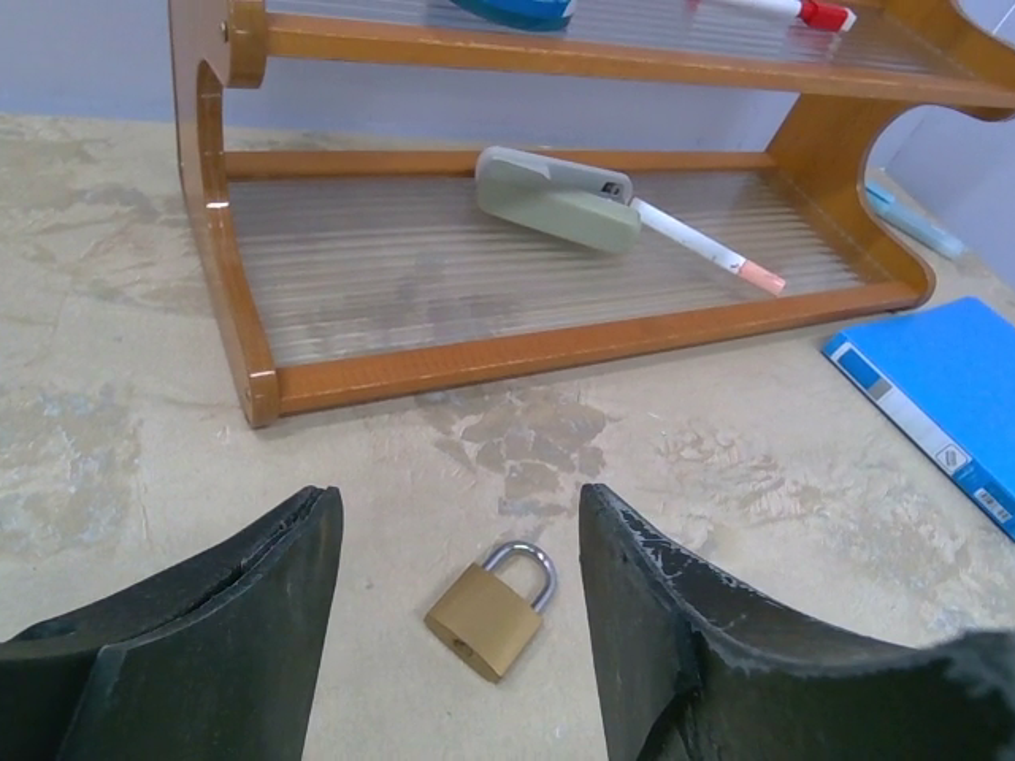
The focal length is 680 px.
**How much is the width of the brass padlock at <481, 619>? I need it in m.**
Around 0.036 m across.

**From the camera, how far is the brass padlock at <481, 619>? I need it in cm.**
Approximately 26.2 cm.

